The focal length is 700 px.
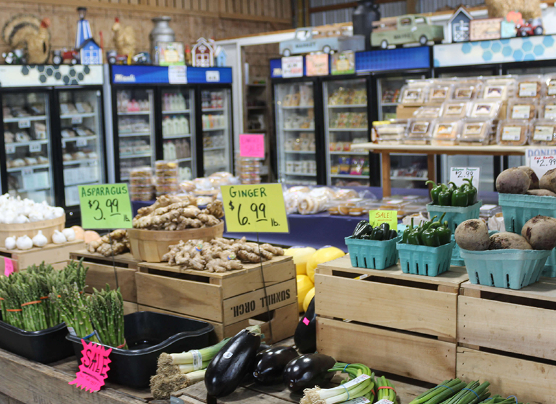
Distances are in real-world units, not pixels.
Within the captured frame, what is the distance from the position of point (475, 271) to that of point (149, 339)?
1.28m

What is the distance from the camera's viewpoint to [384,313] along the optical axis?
2.17m

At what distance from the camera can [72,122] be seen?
26.3 feet

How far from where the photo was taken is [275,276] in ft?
9.07

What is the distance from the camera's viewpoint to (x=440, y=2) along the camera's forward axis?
470 inches

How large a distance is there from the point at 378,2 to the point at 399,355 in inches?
430

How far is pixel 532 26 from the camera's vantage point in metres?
6.58

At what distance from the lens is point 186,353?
2241 millimetres

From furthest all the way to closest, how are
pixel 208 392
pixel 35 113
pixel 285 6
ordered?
1. pixel 285 6
2. pixel 35 113
3. pixel 208 392

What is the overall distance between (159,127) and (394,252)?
265 inches

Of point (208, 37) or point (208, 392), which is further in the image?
point (208, 37)

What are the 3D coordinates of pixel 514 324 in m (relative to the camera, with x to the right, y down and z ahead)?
(0.65, 0.34, 1.93)

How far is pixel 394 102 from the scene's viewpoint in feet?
25.5

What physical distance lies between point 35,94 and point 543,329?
6.74m

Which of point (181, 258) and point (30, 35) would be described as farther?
point (30, 35)

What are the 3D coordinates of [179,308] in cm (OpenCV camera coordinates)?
(-38, 41, 266)

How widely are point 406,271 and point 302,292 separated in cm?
121

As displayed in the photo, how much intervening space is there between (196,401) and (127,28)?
7.63 m

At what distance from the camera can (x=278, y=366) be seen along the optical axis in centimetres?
215

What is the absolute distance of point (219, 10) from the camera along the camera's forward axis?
37.7 ft

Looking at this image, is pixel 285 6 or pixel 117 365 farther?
pixel 285 6

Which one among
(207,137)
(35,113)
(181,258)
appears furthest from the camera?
(207,137)

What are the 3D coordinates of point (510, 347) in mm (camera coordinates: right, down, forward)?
(642, 402, 1938)
